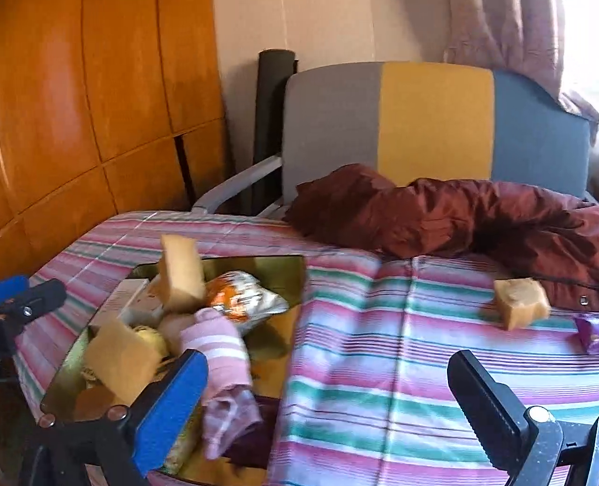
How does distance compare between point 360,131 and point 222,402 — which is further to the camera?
point 360,131

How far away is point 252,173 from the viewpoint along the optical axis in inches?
38.56

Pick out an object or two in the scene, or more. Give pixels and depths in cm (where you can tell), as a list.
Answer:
- loose sponge block (520,304): 25.9 cm
- tray (282,276): 38.0 cm
- brown jacket (470,219): 37.0 cm
- purple wrapper (590,334)
- pink striped sock (221,351): 21.5 cm

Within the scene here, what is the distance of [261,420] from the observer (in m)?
0.19

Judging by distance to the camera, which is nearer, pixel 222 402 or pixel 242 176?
pixel 222 402

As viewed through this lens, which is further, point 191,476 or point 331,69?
point 331,69

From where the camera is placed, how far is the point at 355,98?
0.91 m

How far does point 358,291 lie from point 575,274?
0.34 m

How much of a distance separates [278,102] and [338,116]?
325 millimetres

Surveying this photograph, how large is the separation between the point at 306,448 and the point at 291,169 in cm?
101.4

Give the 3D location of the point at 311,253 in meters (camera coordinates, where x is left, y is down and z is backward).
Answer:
(-0.019, 0.017, -0.455)

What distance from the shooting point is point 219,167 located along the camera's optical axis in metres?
1.48

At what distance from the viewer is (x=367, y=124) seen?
90.9 centimetres

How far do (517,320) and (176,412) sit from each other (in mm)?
353

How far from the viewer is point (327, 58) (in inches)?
43.04

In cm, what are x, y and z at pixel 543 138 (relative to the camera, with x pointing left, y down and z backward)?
(-75.4, -35.9, -63.2)

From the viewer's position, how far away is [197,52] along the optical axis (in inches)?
45.69

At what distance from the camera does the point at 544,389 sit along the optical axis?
0.19 metres
